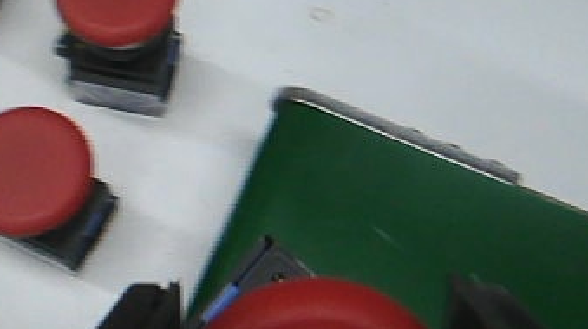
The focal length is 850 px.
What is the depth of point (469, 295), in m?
0.108
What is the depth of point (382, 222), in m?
0.257
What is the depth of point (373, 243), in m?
0.255
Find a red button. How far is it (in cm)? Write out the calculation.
Position in the image: (23, 163)
Edge pixels: (22, 108), (22, 236)
Size in pixels = 236 - 108 = 128 px
True size: about 3.7 cm
Depth = focal length * true size / size in pixels = 850 * 3.7 / 128 = 24.6 cm
